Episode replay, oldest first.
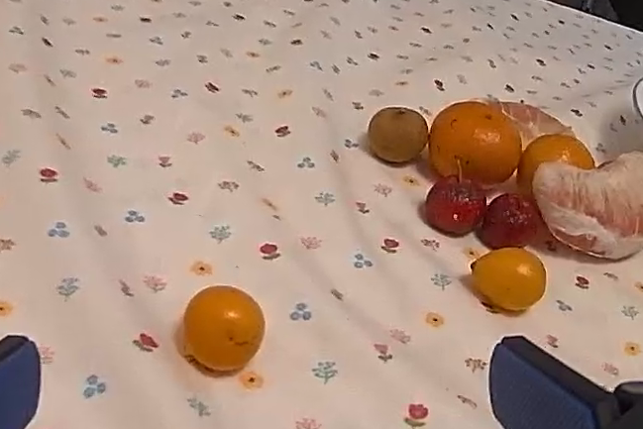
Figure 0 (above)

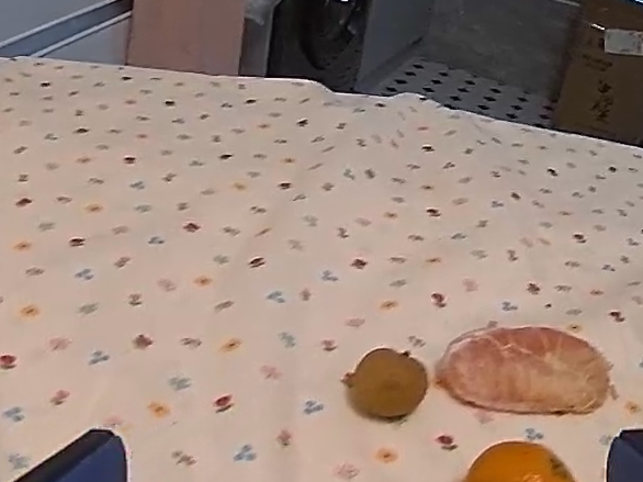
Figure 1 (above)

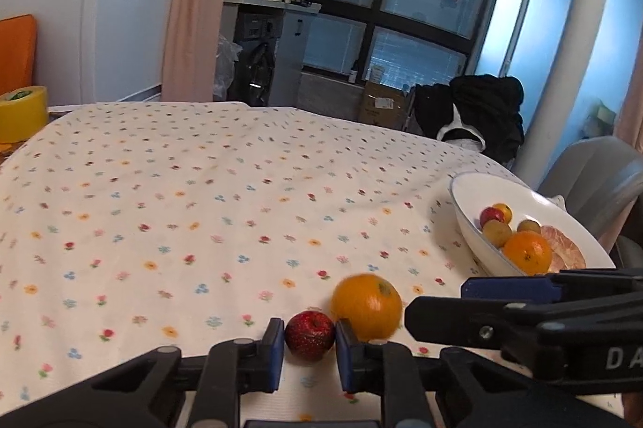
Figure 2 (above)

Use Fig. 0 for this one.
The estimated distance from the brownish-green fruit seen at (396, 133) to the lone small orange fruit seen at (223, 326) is 14.9 cm.
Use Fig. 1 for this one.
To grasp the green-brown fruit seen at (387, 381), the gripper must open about 2.8 cm.
